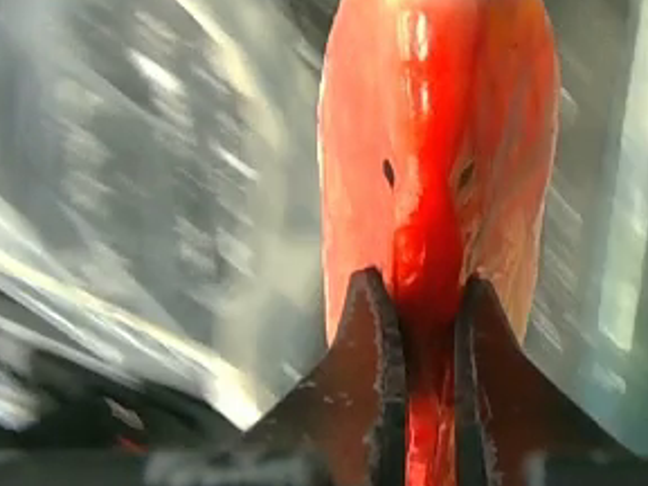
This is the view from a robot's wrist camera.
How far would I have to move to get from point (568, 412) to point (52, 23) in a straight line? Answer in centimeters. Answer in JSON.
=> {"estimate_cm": 55.4}
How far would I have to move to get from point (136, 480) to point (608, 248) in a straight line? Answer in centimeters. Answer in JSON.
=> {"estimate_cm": 35.9}
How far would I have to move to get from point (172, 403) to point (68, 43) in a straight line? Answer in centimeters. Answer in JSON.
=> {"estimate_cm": 24.5}
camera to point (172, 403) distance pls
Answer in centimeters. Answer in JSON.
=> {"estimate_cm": 61.8}
